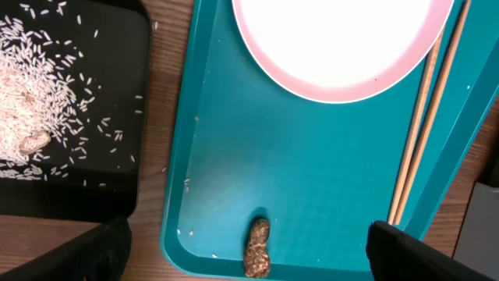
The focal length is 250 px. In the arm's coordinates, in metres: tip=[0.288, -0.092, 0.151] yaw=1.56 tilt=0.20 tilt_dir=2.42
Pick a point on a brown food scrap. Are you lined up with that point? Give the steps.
Brown food scrap: at (257, 250)
Where the gripper would land: (227, 128)
Offset right in the image ≈ 0.028 m
Offset up in the image ≈ -0.127 m
Image right, in the arm's axes = (cos(yaw), sin(yaw)) = (cos(1.56), sin(1.56)) = (0.011, 1.000)
Image up, in the arm's axes = (-sin(yaw), cos(yaw)) = (-1.000, 0.011)
Move = offset right · image right + offset up · image up = 0.028 · (0.011, 1.000) + (-0.127) · (-1.000, 0.011) = (0.127, 0.027) m
Goal = tip + move = (0.288, -0.092) + (0.127, 0.027) = (0.415, -0.065) m
Length of the move = √(0.127² + 0.027²) = 0.130 m
Lined up (within 0.02 m)? 0.130 ≥ 0.02, so no
